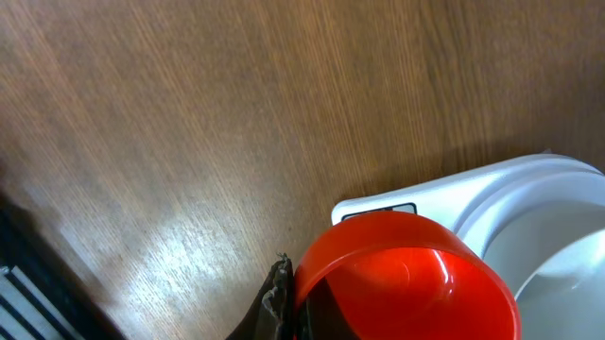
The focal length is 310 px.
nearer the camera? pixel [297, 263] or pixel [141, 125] Pixel [141, 125].
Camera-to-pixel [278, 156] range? 22.5 cm.
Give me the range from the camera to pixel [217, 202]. 23.6 cm.
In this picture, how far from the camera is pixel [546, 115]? 23.2 cm.
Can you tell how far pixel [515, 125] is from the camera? 23.3 cm.
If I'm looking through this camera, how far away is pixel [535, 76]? 21.9 cm.
